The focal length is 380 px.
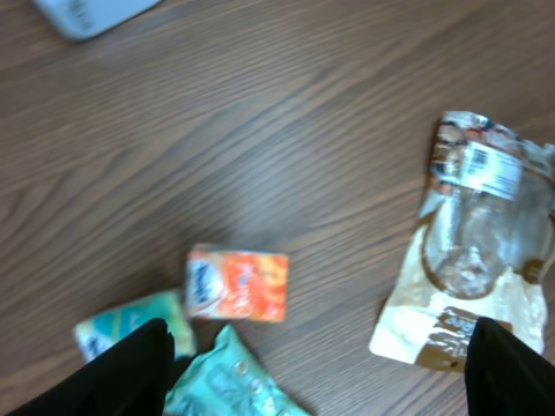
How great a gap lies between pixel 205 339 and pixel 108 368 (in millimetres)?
247

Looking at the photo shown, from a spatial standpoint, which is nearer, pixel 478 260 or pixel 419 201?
pixel 478 260

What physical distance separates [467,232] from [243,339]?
0.686 feet

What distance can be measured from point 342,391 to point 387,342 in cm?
5.7

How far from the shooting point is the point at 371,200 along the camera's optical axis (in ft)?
1.08

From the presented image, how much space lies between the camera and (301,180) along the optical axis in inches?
12.69

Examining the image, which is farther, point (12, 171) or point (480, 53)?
point (480, 53)

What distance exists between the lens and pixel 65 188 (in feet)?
0.98

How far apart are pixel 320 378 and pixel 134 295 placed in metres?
0.17

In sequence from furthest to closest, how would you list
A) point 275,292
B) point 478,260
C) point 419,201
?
point 419,201 > point 478,260 > point 275,292

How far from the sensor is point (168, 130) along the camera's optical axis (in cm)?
31.0

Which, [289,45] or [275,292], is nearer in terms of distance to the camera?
[275,292]

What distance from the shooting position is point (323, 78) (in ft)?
1.07

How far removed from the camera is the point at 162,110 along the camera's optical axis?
12.20 inches

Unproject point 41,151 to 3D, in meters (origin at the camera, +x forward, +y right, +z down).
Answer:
(0.298, -0.182, -0.043)

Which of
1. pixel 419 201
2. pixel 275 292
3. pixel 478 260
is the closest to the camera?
pixel 275 292

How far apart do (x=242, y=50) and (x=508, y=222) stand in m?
0.28

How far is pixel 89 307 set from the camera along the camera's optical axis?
29.8 centimetres

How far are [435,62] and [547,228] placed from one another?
0.604ft

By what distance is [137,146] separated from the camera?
30.7 centimetres

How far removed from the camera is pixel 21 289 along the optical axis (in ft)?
0.96

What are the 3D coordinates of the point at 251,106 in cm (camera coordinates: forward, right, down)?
(31.9, -2.1, -8.5)

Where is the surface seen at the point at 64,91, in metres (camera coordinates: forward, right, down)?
(0.301, -0.166, -0.091)
